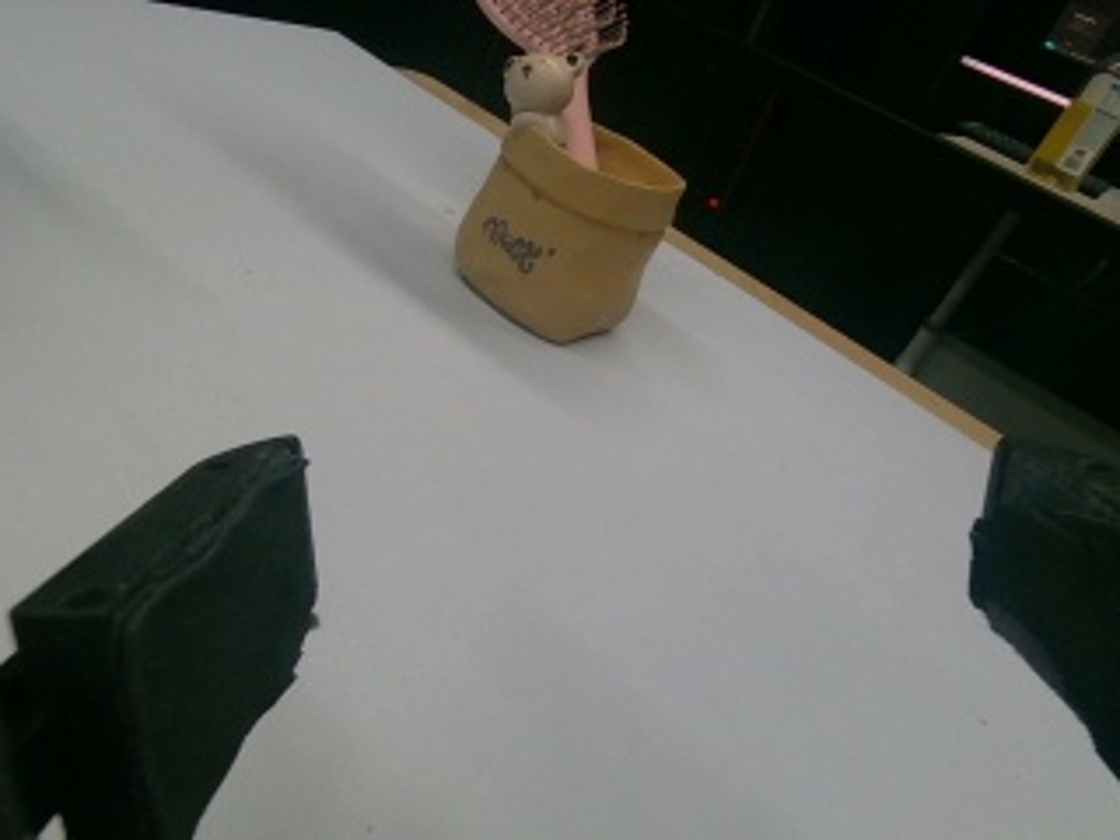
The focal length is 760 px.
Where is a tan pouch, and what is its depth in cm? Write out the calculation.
Pixel: (561, 225)
Endpoints: (483, 187), (642, 267)
Span in pixels = √((642 − 483)² + (267 − 187)²) = 178 px
Real span ≈ 7.6 cm
Distance = focal length × real span ÷ span in pixels = 760 × 7.6 ÷ 178 = 32.4 cm
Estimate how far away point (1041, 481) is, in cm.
8.1
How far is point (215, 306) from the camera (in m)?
0.27
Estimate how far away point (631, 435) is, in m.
0.29
